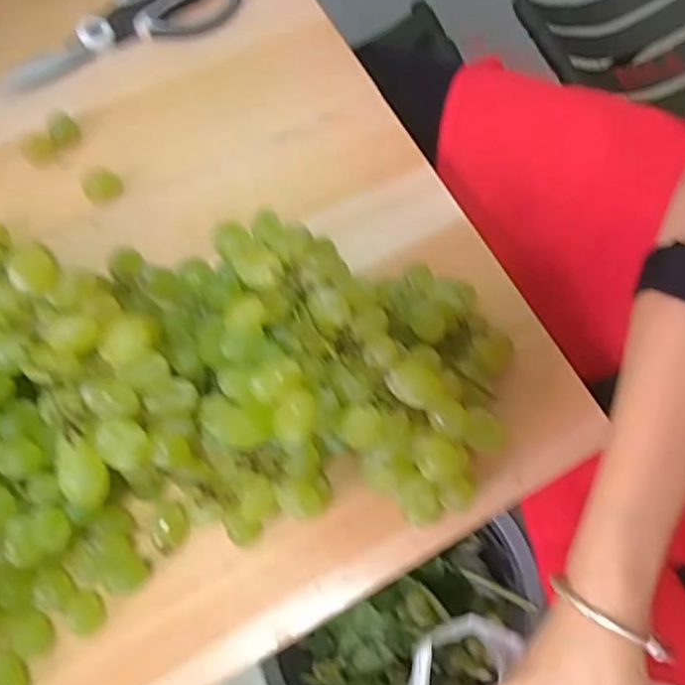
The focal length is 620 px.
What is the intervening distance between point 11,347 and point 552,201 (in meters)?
0.343

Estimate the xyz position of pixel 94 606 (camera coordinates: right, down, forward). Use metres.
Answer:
(-0.128, 0.137, 0.343)

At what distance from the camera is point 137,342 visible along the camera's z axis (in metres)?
0.322

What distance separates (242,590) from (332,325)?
0.514 ft

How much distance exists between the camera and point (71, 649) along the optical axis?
1.124 feet

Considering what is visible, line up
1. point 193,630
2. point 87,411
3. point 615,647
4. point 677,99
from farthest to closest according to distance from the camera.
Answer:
point 677,99, point 193,630, point 87,411, point 615,647

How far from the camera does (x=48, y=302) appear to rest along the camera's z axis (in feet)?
1.084

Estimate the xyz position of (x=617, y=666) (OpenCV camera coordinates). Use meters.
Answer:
(0.109, 0.128, 0.241)

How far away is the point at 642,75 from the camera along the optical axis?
761 millimetres

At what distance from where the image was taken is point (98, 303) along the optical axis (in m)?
0.332

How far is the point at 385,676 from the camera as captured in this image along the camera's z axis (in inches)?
23.98

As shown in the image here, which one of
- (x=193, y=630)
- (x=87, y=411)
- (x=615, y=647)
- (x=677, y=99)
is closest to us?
(x=615, y=647)

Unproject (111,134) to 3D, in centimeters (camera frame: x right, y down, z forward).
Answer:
(-16.3, -14.9, 45.4)

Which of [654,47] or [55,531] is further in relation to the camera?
[654,47]

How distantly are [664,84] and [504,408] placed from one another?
617 millimetres

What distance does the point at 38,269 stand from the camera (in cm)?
33.0

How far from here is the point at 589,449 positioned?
371mm

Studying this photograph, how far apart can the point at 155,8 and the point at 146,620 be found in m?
0.437

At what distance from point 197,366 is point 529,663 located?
21.9 centimetres

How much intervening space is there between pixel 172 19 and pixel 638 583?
494mm

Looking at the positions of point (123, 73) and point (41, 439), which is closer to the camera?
point (41, 439)

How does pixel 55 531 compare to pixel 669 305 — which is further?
pixel 55 531

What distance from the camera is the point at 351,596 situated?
1.144 feet
